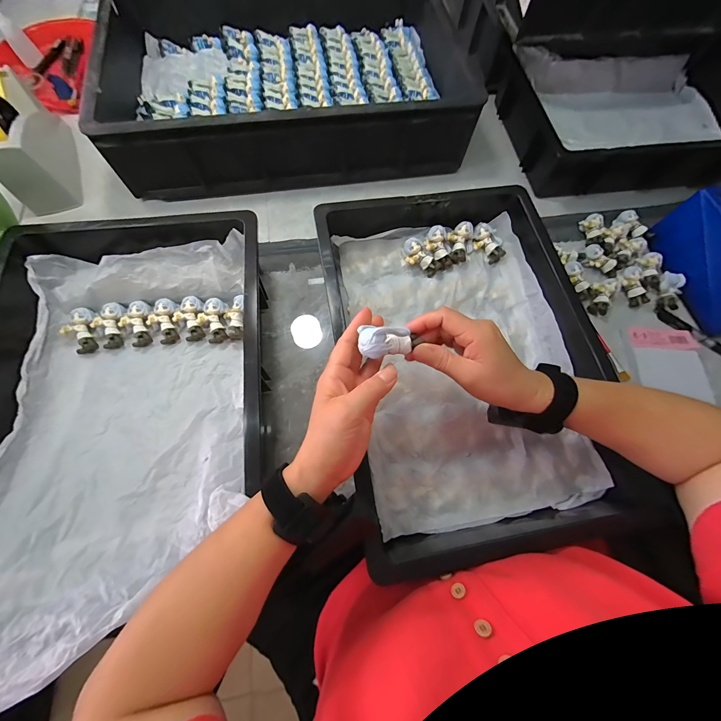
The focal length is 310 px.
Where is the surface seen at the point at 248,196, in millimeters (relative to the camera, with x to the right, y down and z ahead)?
(-198, -290, 541)

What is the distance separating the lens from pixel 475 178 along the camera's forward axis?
57.0 centimetres

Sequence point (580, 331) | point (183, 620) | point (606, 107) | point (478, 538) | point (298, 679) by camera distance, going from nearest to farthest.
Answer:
point (183, 620) < point (478, 538) < point (580, 331) < point (298, 679) < point (606, 107)

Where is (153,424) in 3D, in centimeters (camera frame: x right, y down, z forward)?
(-25.2, 7.8, 37.2)

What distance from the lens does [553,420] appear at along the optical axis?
0.968 ft

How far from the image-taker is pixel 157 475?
34.8 cm

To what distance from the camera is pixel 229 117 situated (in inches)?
16.90

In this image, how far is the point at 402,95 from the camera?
56.4 cm

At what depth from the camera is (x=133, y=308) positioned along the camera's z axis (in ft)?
1.368

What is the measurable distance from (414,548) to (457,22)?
1.089 m

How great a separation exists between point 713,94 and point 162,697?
1045 mm

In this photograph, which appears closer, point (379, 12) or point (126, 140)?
point (126, 140)

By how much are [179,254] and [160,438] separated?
0.238 m

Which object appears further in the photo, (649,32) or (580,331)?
(649,32)

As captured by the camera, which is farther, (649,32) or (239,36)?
(239,36)

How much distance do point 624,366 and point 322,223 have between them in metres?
0.462

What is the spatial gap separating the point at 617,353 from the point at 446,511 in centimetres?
33.7

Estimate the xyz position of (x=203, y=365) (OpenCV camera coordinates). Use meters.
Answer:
(-0.213, 0.007, 0.416)

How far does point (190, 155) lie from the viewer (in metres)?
0.458

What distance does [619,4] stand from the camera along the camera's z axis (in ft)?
1.494

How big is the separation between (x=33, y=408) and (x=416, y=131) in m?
0.655

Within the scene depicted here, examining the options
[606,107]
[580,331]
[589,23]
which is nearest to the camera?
[580,331]

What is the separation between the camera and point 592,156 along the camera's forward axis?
0.475m
